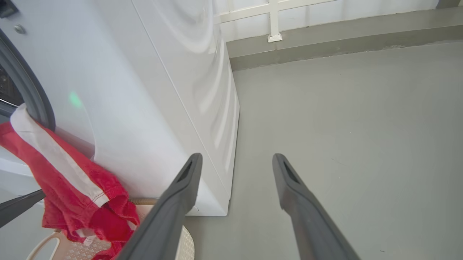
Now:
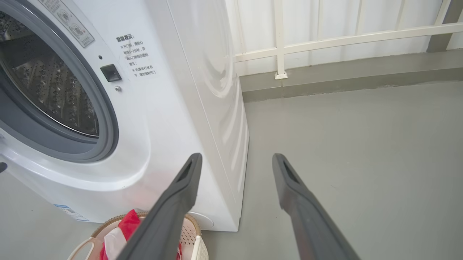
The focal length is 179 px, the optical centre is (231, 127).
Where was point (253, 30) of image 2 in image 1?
out of view
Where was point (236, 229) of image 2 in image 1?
[224, 214]
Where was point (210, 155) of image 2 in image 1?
[182, 130]
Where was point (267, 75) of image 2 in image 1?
[259, 38]
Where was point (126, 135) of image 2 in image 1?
[58, 105]
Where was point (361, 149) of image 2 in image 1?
[365, 118]
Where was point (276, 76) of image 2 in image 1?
[269, 39]
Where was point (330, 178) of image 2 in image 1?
[331, 152]
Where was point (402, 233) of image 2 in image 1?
[413, 211]
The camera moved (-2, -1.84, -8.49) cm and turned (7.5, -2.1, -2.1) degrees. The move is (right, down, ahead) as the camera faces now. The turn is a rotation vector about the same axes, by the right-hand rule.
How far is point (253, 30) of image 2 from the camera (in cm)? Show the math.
Match in image 1: out of view, so can't triangulate
Depth ≈ 86.7 cm
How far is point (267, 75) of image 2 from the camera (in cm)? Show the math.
Match in image 1: (259, 38)
Lens distortion: small
With the camera's turn undone = (259, 38) rotated by (-7.5, 2.1, 2.1) degrees = (267, 66)
Parallax in y = 66 - 75 = -9 px, too small to triangulate
Depth ≈ 98.8 cm
